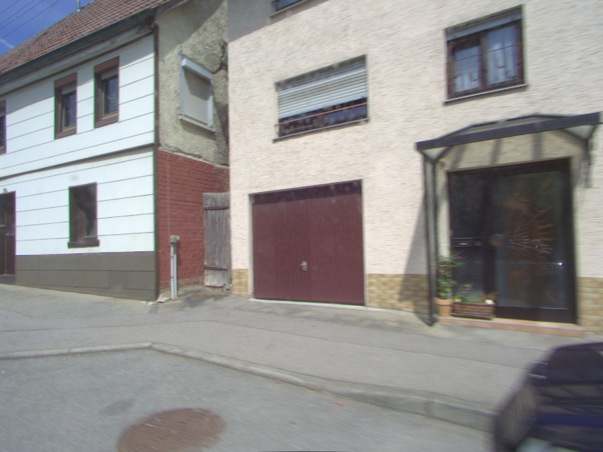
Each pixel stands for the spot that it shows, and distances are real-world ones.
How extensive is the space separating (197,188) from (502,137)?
5954mm

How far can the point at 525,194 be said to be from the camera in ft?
20.0

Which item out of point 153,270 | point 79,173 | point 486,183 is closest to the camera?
point 486,183

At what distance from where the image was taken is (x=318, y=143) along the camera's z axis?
6684 millimetres

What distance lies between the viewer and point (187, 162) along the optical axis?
787cm

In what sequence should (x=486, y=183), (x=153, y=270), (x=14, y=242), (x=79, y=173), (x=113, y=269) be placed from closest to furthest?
(x=486, y=183), (x=153, y=270), (x=113, y=269), (x=79, y=173), (x=14, y=242)

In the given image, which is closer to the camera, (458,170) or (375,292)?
(458,170)

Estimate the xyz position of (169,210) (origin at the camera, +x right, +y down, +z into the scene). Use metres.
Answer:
(-2.62, -0.30, 7.36)

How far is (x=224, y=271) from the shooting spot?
25.5 feet

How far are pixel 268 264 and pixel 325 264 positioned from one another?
127 centimetres

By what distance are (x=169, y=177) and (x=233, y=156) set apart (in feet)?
4.42

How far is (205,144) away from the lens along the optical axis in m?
8.39

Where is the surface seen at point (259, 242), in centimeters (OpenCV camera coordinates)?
(-85, 32, 746)

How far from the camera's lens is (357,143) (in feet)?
20.6

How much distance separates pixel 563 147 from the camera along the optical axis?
4.79 meters

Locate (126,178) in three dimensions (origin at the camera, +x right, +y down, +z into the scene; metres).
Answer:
(-3.51, -0.92, 7.48)

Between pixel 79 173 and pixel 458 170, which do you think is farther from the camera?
pixel 79 173

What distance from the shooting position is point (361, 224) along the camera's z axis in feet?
20.6

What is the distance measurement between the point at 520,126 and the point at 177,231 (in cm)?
610

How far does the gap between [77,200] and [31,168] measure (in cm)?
203

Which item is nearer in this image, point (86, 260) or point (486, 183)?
point (486, 183)

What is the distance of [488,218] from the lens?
17.4ft

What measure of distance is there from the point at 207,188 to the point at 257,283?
2.46 metres
